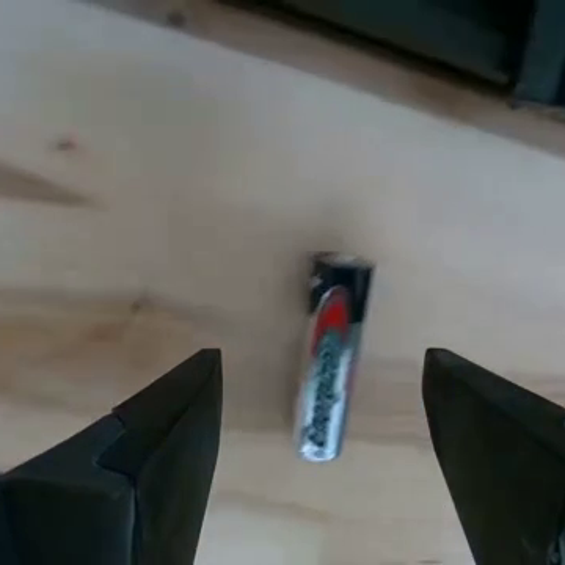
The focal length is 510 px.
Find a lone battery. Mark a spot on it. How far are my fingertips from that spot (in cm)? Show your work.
Where the fingertips would meet: pixel (323, 372), depth ~ 10.9 cm
Lone battery: pixel (328, 357), depth ~ 12.0 cm
Forward = object depth - fingertip depth = 12.0 - 10.9 = 1.1 cm
Right of the fingertips ~ 0.2 cm
Down from the fingertips ~ -0.2 cm
Distance = sqrt(forward**2 + right**2 + down**2) = sqrt(1.1**2 + 0.2**2 + (-0.2)**2) = 1.1 cm
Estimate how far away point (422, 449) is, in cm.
14.8
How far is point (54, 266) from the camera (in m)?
0.109
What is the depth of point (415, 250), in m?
0.131
